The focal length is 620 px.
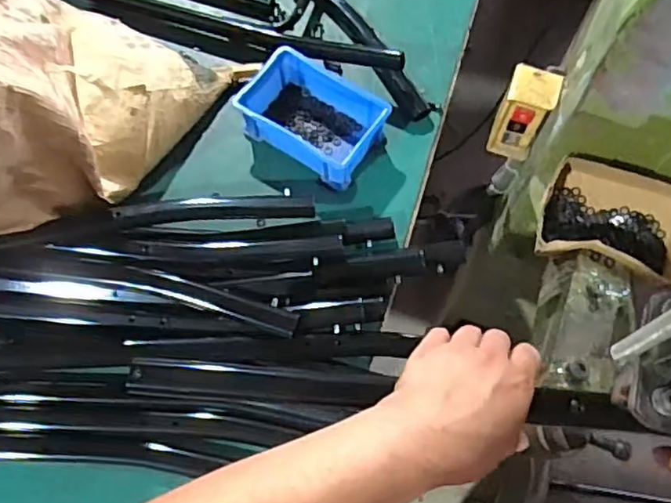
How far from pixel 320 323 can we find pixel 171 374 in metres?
0.167

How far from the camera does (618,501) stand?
1.353m

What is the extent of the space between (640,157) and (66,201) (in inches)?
21.37

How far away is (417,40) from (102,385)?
535mm

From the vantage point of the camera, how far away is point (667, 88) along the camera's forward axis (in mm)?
496

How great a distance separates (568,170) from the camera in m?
0.620

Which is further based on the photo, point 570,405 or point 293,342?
point 293,342

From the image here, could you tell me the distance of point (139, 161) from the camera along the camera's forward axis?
0.675 metres

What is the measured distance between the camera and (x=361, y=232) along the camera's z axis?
2.099ft

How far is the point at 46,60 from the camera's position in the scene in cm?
54.9

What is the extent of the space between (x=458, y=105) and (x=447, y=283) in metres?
0.532

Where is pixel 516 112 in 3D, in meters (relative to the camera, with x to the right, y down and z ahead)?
(0.190, -0.146, 0.650)

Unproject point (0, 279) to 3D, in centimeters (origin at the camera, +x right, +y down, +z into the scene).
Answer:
(-33.9, 2.8, 64.0)

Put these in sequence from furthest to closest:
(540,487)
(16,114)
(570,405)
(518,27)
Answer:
(518,27) > (540,487) > (16,114) > (570,405)

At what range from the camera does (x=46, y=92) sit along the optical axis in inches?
19.54

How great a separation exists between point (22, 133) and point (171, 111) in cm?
22.1

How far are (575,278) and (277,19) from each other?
47.1 centimetres

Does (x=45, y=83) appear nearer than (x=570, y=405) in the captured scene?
No

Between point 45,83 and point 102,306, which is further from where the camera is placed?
point 102,306

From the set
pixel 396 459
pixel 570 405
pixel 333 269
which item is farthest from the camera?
pixel 333 269

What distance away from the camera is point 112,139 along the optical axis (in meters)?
0.637

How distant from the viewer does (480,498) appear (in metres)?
1.274

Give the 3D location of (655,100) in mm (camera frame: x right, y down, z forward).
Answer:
(265, -125, 510)
